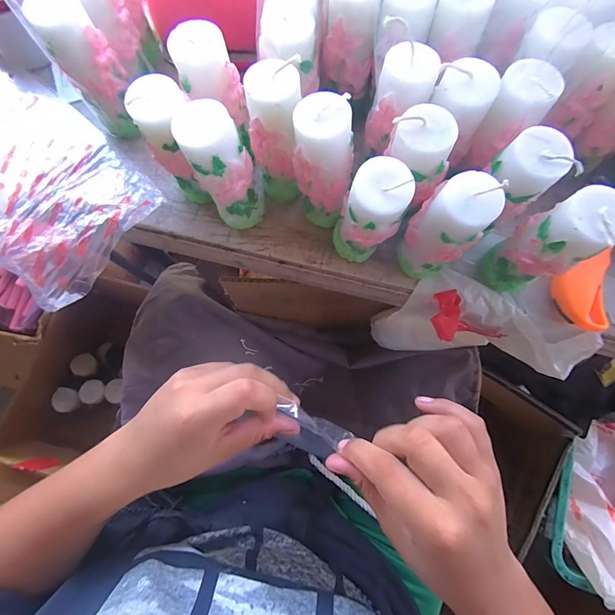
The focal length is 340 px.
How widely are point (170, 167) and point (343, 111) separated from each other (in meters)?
0.139

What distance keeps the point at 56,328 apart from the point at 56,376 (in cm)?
12.3

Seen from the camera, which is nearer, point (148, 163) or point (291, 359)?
point (148, 163)

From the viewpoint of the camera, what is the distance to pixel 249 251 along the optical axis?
31.4 cm

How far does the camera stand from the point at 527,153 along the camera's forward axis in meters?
0.210

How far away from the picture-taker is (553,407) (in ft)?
2.133

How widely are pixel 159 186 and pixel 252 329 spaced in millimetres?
234

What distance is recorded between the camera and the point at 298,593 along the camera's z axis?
23.8 centimetres

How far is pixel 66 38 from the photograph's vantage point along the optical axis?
244mm

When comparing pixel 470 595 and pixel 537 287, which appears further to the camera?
pixel 537 287

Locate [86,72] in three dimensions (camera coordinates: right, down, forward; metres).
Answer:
(-0.176, -0.186, 0.270)

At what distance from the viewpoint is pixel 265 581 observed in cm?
24.4

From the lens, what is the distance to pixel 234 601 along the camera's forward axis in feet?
0.755

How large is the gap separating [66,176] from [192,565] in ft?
1.144

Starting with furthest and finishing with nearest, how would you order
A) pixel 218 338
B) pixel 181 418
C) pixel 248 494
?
pixel 218 338 → pixel 248 494 → pixel 181 418

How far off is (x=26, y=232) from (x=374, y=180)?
307 mm

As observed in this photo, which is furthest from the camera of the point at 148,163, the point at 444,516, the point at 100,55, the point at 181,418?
the point at 148,163

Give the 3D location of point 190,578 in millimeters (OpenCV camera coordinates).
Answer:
(-84, 194, 244)

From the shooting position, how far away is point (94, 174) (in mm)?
317

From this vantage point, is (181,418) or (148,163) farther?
(148,163)

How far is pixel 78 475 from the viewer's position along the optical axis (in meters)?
0.249

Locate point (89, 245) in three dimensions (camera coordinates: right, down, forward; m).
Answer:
(-0.191, -0.054, 0.298)

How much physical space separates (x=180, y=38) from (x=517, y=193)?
0.245 m
